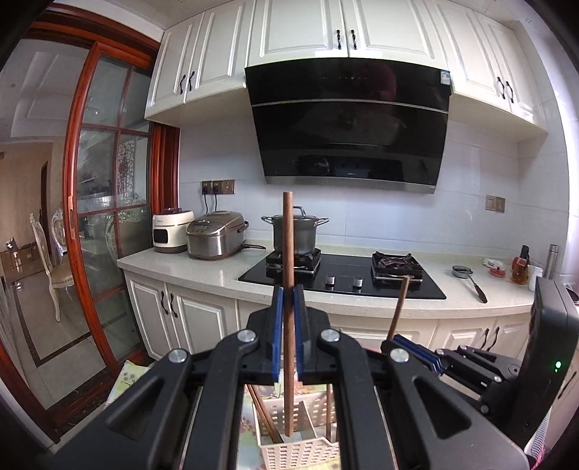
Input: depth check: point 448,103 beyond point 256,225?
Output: No
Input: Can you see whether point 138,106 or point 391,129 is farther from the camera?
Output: point 138,106
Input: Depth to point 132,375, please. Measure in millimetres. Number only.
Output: 390
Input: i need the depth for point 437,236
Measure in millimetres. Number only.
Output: 1072
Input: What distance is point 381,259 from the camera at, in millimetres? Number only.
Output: 935
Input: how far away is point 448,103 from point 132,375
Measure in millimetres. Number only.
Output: 1458
